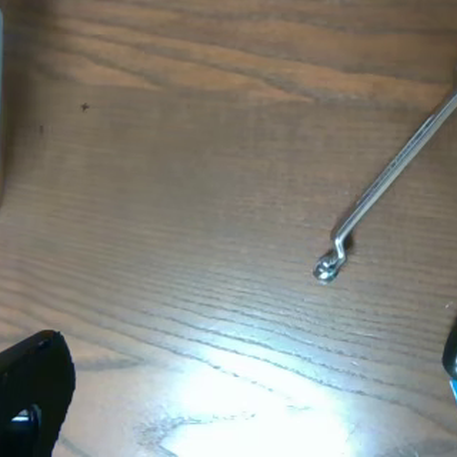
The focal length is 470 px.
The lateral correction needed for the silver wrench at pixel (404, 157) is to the right.
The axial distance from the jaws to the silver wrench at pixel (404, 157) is 18.3 cm.
